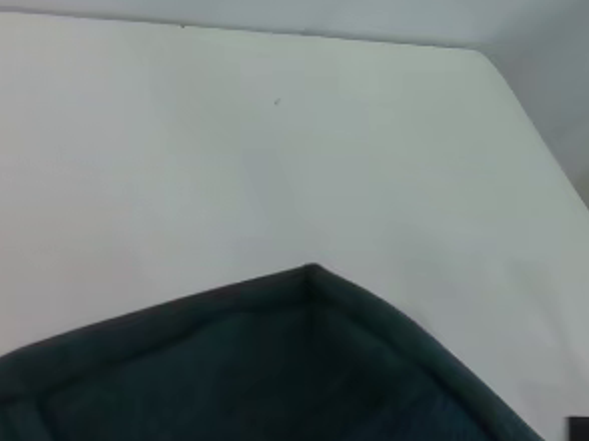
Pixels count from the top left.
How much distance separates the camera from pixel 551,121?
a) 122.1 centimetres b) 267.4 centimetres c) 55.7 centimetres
a) 122.1 centimetres

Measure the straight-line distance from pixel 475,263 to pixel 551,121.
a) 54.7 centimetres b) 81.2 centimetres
a) 54.7 centimetres

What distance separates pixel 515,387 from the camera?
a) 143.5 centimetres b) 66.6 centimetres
b) 66.6 centimetres

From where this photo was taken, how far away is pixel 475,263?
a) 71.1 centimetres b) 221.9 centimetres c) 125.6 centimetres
a) 71.1 centimetres

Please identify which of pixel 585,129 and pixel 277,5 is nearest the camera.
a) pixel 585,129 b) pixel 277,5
b) pixel 277,5

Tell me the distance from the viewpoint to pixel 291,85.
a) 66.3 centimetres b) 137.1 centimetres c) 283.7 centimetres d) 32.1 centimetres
a) 66.3 centimetres

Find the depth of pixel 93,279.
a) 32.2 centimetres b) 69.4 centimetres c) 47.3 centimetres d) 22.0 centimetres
c) 47.3 centimetres

